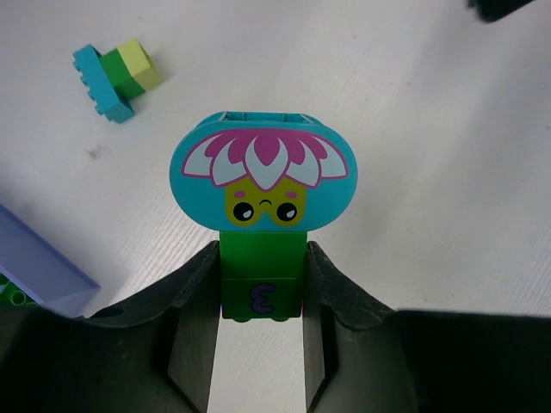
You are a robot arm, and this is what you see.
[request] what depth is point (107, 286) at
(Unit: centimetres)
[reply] It's about 31.0 centimetres away.
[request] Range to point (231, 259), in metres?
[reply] Point (231, 259) sits about 0.124 metres away.
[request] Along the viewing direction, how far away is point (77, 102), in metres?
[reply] Roughly 0.326 metres.
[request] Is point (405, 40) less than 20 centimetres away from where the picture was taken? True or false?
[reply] false
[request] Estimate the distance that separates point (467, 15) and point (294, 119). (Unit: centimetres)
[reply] 30.0 centimetres or so.
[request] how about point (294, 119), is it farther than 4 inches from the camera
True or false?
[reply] true
